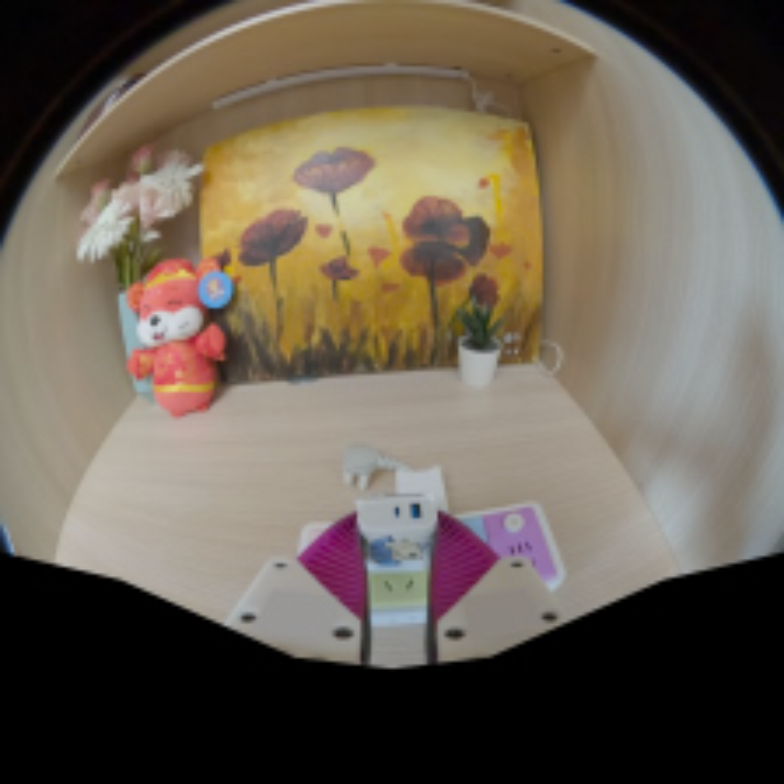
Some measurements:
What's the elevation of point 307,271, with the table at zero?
15.9 centimetres
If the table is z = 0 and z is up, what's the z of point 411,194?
25.4 centimetres
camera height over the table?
23.7 centimetres
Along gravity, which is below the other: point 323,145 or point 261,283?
point 261,283
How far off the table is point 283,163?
32.6 centimetres
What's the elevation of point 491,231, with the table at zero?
20.4 centimetres
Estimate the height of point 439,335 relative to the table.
5.5 centimetres
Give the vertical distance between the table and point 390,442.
0.0 centimetres
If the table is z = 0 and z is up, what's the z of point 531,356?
1.5 centimetres
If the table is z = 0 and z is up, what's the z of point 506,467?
0.0 centimetres
